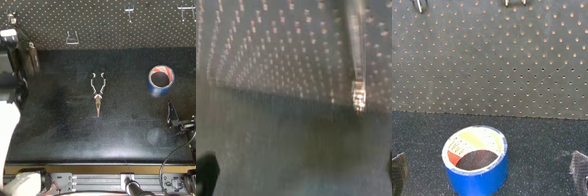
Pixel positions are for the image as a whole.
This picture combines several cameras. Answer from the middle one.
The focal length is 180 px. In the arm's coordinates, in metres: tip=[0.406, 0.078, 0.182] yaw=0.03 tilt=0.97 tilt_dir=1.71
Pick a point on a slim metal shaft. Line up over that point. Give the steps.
Slim metal shaft: pixel (356, 60)
Going straight down, the gripper lands at: (324, 183)
Offset right in the image ≈ 0.044 m
Offset up in the image ≈ 0.105 m
Image right, in the arm's axes = (cos(yaw), sin(yaw)) = (cos(0.03), sin(0.03)) = (1.000, 0.030)
Image up, in the arm's axes = (-sin(yaw), cos(yaw)) = (-0.030, 1.000)
Move = offset right * image right + offset up * image up = 0.044 * (1.000, 0.030) + 0.105 * (-0.030, 1.000) = (0.041, 0.106) m
Target = tip + move = (0.406, 0.078) + (0.041, 0.106) = (0.447, 0.184) m
Length of the move = sqrt(0.041^2 + 0.106^2) = 0.114 m
Lined up before the move (within 0.02 m)? 0.114 >= 0.02, so no
